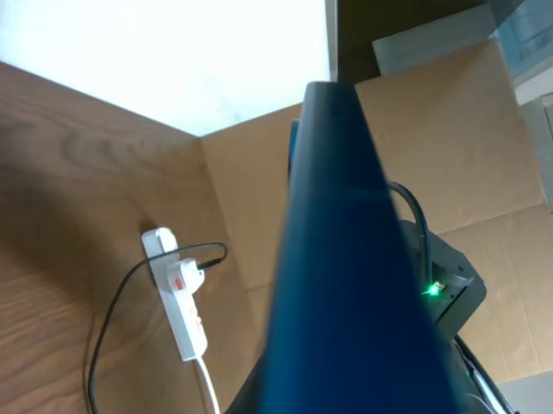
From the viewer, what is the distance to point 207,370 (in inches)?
27.23

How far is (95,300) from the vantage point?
0.48 metres

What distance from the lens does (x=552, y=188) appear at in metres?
2.79

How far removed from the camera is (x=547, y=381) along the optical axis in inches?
118.41

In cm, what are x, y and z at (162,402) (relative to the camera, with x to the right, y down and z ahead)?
(-14.9, 25.9, 54.1)

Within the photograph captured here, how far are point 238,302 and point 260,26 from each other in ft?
2.07

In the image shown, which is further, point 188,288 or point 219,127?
point 219,127

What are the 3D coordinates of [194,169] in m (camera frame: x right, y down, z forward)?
(-0.189, -0.087, 0.970)

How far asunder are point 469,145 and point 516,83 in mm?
2201

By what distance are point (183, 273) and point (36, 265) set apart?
0.714ft

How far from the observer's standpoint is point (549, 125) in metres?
2.89

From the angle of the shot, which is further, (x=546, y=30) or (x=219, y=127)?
(x=546, y=30)

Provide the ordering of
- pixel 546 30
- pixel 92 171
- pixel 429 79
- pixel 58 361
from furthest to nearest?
pixel 546 30
pixel 429 79
pixel 92 171
pixel 58 361

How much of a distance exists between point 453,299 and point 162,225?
56.5 cm

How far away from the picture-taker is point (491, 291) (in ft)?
3.02

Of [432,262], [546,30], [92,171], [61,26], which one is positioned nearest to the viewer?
[432,262]

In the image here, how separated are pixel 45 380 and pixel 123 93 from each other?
1.388 feet

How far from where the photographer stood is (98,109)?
0.63 metres

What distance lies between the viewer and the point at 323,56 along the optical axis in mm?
727

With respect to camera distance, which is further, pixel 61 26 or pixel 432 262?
pixel 61 26

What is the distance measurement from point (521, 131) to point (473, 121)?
0.377 ft

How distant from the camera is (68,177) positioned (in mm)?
506

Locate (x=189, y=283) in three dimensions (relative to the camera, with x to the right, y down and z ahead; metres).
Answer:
(-0.128, 0.115, 0.616)
